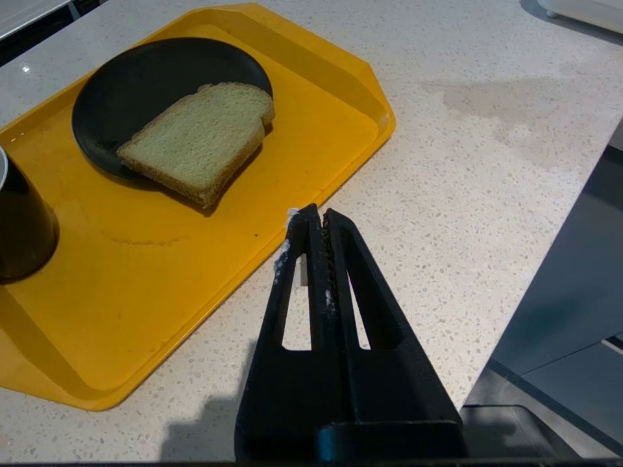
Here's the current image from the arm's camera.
[INFO] z offset pixel column 575, row 283 from the bread at column 196, row 140: 0.34 m
[INFO] the yellow tray at column 158, row 292-the black plate at column 125, row 96 closer to camera: the yellow tray
[INFO] pixel column 515, row 163-pixel column 70, row 43 closer to camera: pixel column 515, row 163
[INFO] pixel column 182, row 92 z distance from camera: 0.44 m
